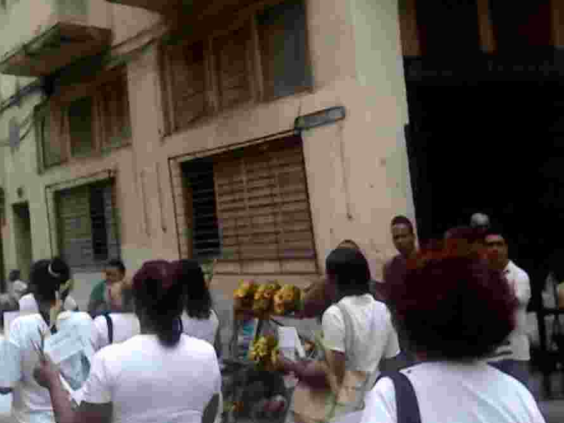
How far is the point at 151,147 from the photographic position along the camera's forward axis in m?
9.28

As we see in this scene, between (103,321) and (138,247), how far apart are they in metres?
5.98

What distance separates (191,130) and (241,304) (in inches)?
138

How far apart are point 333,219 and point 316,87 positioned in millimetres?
1310

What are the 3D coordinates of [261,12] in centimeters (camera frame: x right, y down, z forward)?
(-22, -216, 755)

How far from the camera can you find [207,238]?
8726 mm

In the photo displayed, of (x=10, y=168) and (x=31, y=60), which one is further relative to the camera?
(x=10, y=168)

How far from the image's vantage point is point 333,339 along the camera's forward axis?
319 centimetres

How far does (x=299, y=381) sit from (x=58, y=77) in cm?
922

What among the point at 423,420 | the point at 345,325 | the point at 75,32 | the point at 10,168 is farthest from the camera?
the point at 10,168

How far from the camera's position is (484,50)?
6.96 meters

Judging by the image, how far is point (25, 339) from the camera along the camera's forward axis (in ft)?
10.5

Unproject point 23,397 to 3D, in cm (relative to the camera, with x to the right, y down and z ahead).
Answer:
(-122, 88, 329)

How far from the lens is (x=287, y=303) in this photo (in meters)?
5.27

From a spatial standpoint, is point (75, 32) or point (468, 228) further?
point (75, 32)

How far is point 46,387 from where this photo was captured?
9.78 ft

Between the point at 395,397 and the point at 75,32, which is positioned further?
the point at 75,32

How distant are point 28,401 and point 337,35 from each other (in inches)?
175

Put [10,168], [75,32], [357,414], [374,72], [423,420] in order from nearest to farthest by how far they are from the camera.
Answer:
[423,420] < [357,414] < [374,72] < [75,32] < [10,168]

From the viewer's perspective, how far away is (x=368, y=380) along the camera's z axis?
10.4 ft

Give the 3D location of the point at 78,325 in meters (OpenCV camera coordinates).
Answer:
(-0.95, 0.53, 3.23)

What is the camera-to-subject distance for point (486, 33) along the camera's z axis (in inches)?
276

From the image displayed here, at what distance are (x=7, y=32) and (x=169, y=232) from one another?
438 cm
